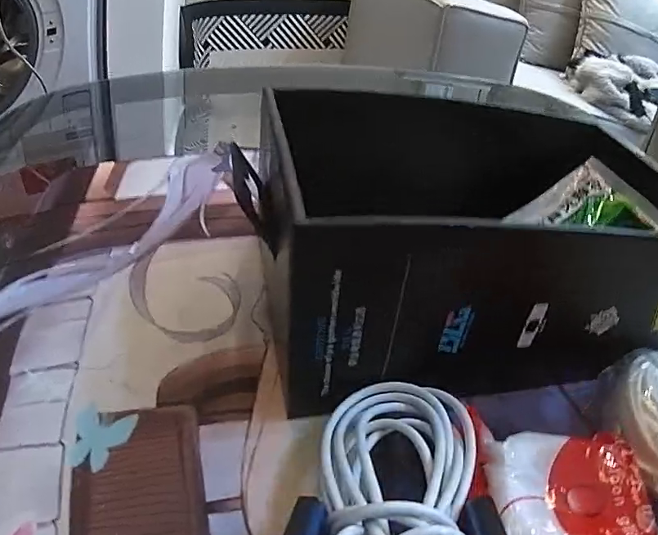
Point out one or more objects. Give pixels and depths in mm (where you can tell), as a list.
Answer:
- coiled white cable (393,533)
- open black box (483,312): 150 mm

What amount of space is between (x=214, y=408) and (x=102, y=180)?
0.204 metres

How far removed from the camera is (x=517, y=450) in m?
0.130

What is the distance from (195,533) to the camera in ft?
0.414

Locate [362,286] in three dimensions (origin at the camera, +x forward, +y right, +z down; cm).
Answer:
(13.5, 0.9, 0.5)

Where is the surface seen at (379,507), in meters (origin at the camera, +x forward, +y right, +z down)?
(0.100, 0.010, 0.052)

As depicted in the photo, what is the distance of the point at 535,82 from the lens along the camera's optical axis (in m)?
1.137

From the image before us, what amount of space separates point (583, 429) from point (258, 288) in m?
0.146

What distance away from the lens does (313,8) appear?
1.488 metres

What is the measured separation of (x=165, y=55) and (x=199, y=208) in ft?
3.228

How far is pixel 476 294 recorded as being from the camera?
14.4 cm

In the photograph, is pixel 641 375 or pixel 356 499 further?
pixel 641 375

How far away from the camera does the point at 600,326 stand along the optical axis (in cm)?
16.5

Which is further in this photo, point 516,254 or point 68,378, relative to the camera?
point 68,378

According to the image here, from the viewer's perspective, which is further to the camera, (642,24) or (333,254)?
(642,24)

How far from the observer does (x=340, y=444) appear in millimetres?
132

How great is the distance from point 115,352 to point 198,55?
1.538 m

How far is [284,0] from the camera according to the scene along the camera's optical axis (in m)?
1.455
